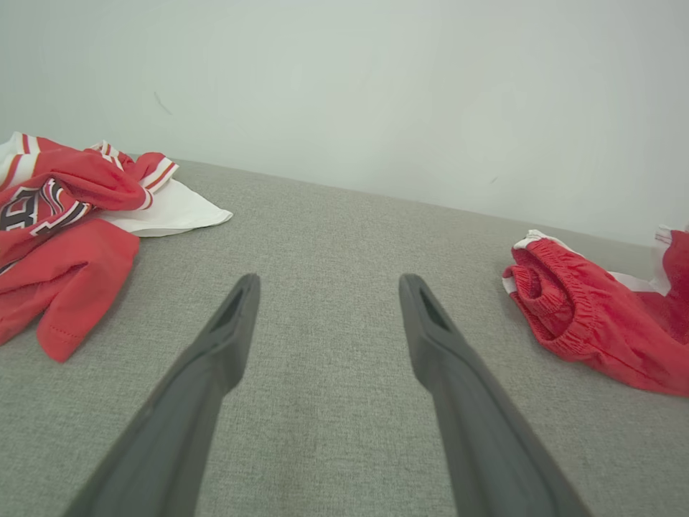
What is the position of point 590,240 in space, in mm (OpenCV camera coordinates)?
(338, -24, 496)

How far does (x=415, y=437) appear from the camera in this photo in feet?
0.660

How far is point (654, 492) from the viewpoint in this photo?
0.211 m

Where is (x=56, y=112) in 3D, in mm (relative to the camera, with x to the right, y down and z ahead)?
(-446, -227, 505)

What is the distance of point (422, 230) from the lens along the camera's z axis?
382 millimetres

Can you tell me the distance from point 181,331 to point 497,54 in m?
0.549

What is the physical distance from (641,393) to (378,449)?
0.703 ft

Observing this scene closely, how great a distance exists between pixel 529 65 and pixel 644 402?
46.6cm

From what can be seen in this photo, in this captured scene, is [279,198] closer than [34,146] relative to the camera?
No

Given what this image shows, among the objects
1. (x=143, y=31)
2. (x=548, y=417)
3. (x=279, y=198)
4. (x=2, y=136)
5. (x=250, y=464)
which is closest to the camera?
(x=250, y=464)

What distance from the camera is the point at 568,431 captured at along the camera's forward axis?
0.748 ft

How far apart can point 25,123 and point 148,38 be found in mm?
256

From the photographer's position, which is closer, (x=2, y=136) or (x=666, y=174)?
(x=2, y=136)

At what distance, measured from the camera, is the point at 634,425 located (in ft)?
0.801

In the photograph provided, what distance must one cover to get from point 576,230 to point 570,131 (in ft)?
0.675

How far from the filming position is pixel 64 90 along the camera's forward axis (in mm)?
489

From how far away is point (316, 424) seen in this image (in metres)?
0.193

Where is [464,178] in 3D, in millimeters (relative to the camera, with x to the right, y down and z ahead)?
(208, -138, 616)

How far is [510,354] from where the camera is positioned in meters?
0.263

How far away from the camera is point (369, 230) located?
35.7 centimetres

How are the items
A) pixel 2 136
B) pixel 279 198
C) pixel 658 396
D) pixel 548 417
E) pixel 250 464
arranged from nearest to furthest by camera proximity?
1. pixel 250 464
2. pixel 548 417
3. pixel 658 396
4. pixel 279 198
5. pixel 2 136

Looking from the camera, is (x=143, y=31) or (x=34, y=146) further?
(x=143, y=31)

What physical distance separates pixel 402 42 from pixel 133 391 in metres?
0.520
